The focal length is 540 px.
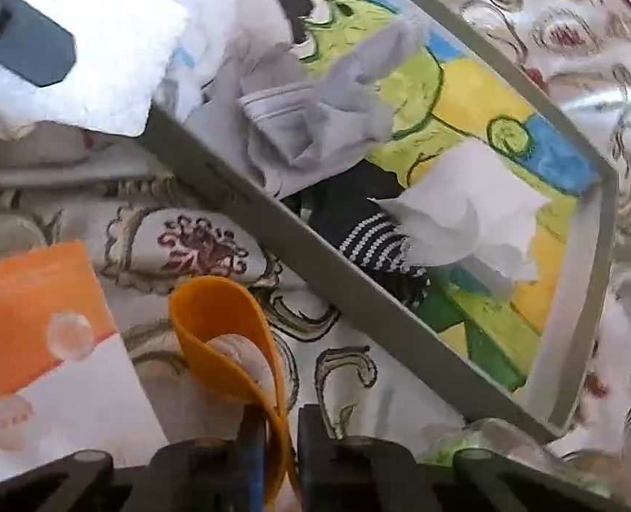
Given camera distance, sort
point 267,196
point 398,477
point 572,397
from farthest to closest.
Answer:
point 572,397, point 267,196, point 398,477

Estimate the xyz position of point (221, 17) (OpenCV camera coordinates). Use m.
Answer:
(-0.042, -0.112, 0.234)

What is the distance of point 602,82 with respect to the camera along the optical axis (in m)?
0.393

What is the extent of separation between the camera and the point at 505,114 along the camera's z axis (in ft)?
1.213

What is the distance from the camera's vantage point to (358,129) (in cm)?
23.2

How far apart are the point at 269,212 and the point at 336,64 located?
0.069 m

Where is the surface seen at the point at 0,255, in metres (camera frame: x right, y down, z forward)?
(-0.107, -0.002, 0.163)

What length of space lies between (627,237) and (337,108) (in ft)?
1.020

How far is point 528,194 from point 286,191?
114 millimetres

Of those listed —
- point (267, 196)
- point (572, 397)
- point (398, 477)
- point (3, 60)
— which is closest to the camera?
point (398, 477)

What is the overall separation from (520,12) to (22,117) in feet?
1.374

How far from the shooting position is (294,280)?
0.759 feet

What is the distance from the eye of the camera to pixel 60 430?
0.118m

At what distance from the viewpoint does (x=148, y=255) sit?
0.187m

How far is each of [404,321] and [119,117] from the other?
0.423ft

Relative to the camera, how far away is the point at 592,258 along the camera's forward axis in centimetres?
31.2

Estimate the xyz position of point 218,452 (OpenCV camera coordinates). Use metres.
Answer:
(-0.018, 0.036, 0.095)

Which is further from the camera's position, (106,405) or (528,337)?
(528,337)

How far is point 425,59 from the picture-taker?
14.40 inches

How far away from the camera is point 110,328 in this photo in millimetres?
138

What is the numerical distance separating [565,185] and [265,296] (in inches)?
10.18

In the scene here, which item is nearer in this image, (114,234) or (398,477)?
(398,477)
